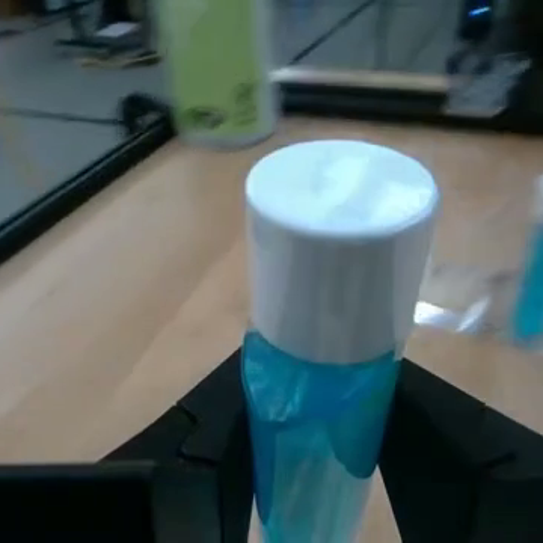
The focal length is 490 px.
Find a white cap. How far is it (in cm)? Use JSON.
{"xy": [341, 195], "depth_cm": 5.2}
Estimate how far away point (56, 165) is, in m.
2.578
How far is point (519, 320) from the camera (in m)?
0.266
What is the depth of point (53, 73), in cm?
398.0
